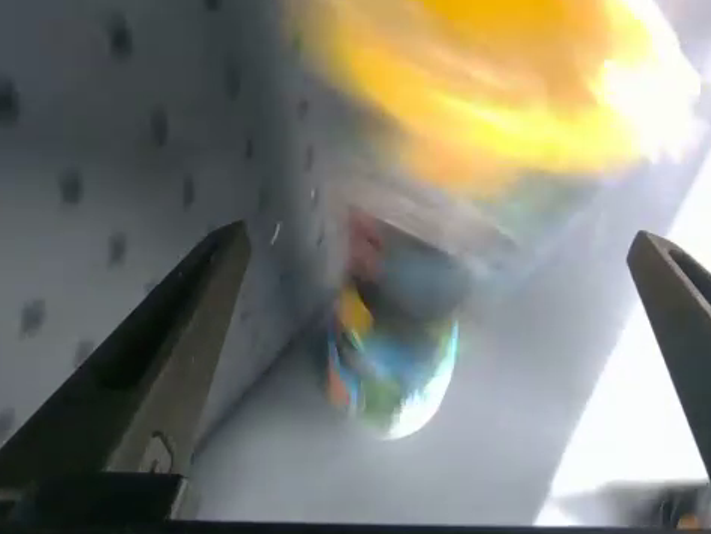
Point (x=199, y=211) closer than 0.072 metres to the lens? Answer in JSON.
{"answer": false}
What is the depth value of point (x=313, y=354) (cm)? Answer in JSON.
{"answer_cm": 25.9}
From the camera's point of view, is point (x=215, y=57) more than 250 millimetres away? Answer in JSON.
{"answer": false}
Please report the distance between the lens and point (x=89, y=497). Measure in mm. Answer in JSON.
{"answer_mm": 64}
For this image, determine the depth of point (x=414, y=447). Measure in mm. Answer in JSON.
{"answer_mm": 227}
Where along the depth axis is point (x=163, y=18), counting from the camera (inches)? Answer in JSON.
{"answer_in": 4.5}
